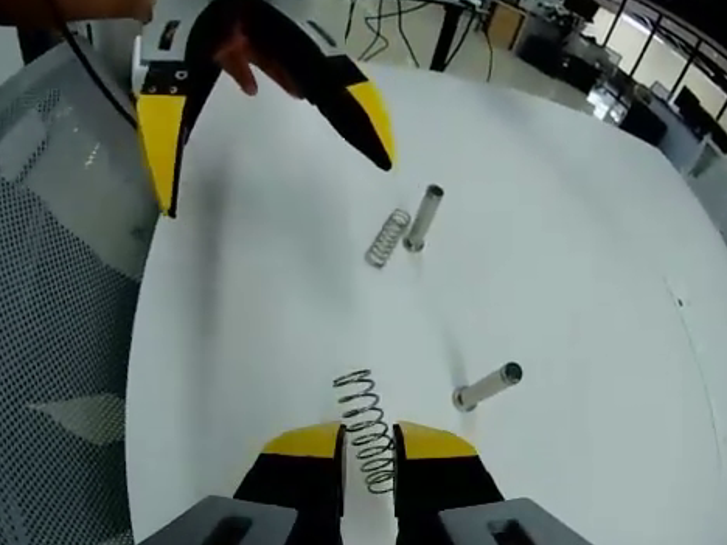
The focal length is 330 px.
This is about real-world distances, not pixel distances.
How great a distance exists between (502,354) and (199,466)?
205 millimetres

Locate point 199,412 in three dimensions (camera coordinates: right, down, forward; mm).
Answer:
(-94, 79, 159)

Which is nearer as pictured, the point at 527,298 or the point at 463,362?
the point at 463,362

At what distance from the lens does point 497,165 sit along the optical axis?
0.346 metres

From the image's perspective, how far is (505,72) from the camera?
3143 millimetres

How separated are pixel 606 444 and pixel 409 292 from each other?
202 mm

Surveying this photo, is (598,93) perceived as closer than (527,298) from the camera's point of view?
No

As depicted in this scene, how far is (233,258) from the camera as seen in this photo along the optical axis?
0.726 ft

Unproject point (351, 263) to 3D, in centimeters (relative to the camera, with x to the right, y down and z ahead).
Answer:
(-0.8, -0.7, 23.4)

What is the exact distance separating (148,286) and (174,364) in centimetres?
6.5

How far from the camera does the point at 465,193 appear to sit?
302mm

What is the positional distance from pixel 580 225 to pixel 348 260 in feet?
0.895

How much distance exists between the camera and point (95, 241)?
0.738ft

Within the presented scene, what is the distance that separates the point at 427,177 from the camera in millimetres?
306

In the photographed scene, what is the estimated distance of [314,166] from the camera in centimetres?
29.0

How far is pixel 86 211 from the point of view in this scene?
21.6cm

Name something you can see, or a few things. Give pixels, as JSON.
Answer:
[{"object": "spring", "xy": [365, 426]}]

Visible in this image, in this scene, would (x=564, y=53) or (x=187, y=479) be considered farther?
(x=564, y=53)
